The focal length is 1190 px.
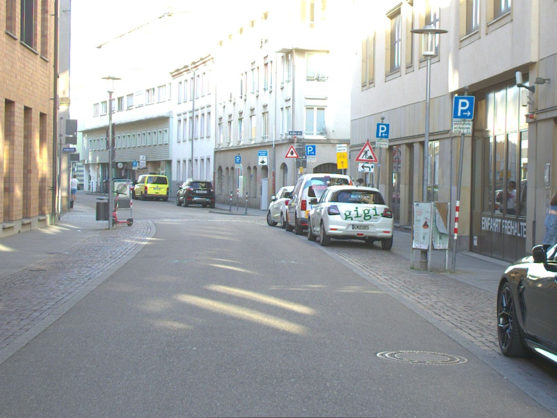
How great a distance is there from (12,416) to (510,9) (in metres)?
20.6

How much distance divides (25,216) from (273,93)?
34255mm

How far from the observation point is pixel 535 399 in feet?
27.7

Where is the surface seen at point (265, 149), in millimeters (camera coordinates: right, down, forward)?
(-715, -3285, 66786)

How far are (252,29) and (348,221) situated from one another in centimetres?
4406

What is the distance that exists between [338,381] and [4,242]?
754 inches

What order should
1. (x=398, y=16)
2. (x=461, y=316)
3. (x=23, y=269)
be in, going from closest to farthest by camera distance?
1. (x=461, y=316)
2. (x=23, y=269)
3. (x=398, y=16)

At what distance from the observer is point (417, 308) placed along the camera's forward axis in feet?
46.3

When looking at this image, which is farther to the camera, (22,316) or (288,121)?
(288,121)

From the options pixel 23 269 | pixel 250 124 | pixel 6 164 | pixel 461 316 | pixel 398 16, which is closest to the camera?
pixel 461 316

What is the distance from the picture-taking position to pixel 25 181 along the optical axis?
104 ft

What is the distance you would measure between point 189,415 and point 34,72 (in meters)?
26.6

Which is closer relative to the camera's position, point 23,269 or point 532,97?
point 23,269

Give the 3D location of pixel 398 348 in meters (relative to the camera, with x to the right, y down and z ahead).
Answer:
(1.07, 1.23, 10.64)

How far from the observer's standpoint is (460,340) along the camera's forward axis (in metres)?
11.4

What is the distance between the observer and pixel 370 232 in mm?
28385

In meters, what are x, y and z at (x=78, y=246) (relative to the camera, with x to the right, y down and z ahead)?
(-4.44, 0.82, 26.52)

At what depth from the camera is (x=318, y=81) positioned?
191 ft

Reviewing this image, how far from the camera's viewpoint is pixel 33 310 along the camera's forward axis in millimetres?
13489

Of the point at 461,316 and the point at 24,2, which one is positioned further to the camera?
the point at 24,2

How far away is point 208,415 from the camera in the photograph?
752cm

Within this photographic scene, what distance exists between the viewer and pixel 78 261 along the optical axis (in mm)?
21786

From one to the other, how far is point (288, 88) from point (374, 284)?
44675mm
